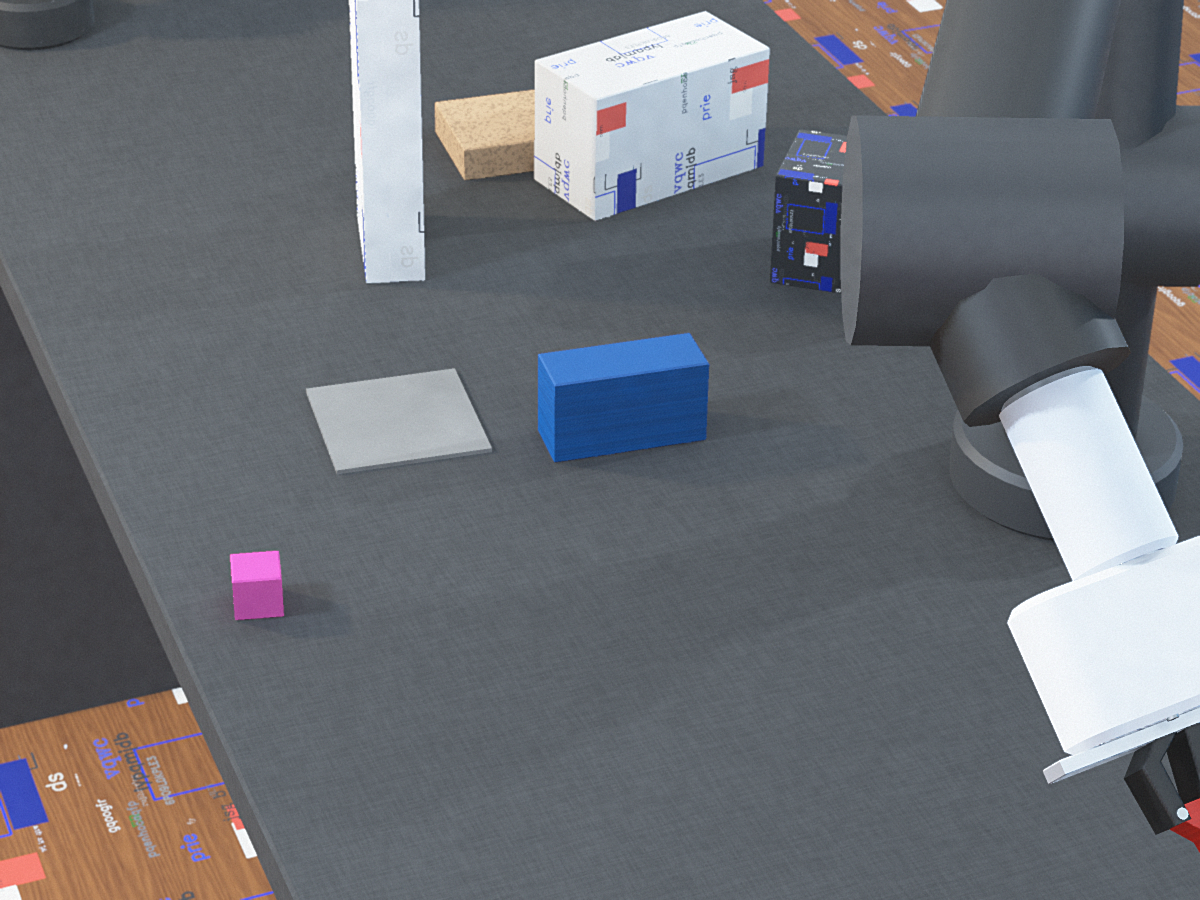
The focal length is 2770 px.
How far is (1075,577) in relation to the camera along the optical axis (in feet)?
3.540

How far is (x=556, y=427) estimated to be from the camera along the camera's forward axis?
150.3cm

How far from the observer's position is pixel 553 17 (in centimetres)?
200.6

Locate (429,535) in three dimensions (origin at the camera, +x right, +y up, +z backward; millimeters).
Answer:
(-90, -45, -1457)

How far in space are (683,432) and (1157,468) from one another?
0.258 metres

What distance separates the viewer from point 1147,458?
1465 millimetres

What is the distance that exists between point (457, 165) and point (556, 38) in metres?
0.213

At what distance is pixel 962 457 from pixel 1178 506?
0.121 m

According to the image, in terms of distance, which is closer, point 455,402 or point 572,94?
point 455,402

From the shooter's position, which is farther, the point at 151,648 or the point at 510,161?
the point at 151,648

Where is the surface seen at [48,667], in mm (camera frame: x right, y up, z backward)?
(-488, -193, -2454)

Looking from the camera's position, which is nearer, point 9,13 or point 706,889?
point 706,889

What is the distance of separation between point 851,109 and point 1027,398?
833 mm

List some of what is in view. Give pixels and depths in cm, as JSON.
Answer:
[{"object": "block", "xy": [257, 585], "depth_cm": 138.2}]

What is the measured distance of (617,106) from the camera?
1.714 meters

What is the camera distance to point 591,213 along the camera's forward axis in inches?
68.84

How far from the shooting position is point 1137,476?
1074 millimetres

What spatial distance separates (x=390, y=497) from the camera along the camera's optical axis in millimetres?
1486
